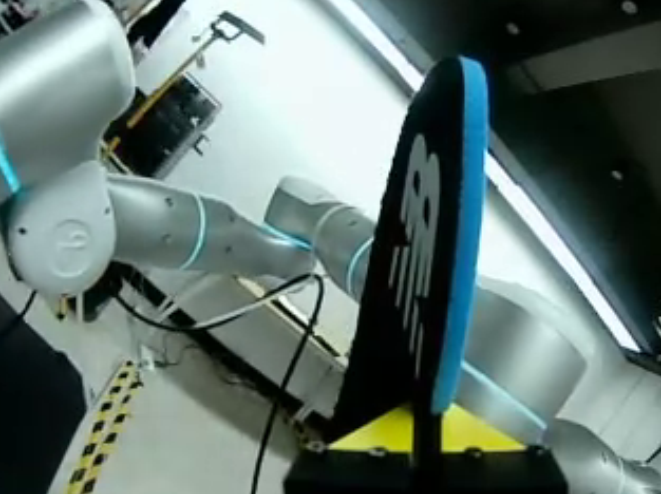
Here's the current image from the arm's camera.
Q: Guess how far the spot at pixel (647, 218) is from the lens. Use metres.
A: 3.120 metres.
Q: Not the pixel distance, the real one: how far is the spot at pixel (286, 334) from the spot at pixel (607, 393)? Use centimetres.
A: 335.4 centimetres.
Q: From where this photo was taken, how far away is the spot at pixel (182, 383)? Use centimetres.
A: 255.3 centimetres.
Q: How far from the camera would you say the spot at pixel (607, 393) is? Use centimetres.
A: 383.2 centimetres.
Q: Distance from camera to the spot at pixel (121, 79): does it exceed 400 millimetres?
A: No.
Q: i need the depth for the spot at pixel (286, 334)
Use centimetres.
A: 329.1 centimetres.
